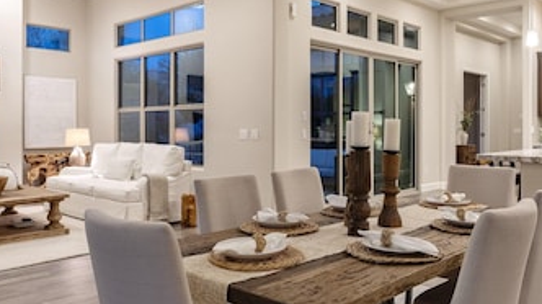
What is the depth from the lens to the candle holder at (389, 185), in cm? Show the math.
Opposite edges: (389, 150), (389, 228)
Physical span parallel to the image plane ≈ 33.4 cm
Span in pixels = 228 - 150 = 78 px
Focal length ≈ 520 px
Distance = focal length · physical span / span in pixels = 520 · 33.4 / 78 = 222.7 cm
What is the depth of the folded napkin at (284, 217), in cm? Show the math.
Opposite edges: (253, 217), (308, 218)
Physical span parallel to the image plane ≈ 24.7 cm
Span in pixels = √((308 - 253)² + (218 - 217)²) = 55 px
Distance = focal length · physical span / span in pixels = 520 · 24.7 / 55 = 233.5 cm
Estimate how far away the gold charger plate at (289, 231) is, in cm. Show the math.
Opposite edges: (238, 228), (318, 228)
Physical span parallel to the image plane ≈ 34.4 cm
Span in pixels = 318 - 238 = 80 px
Distance = focal length · physical span / span in pixels = 520 · 34.4 / 80 = 223.6 cm
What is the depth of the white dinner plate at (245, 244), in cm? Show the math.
Opposite edges: (211, 254), (288, 243)
Physical span parallel to the image plane ≈ 26.7 cm
Span in pixels = √((288 - 211)² + (254 - 243)²) = 78 px
Distance = focal length · physical span / span in pixels = 520 · 26.7 / 78 = 178.0 cm
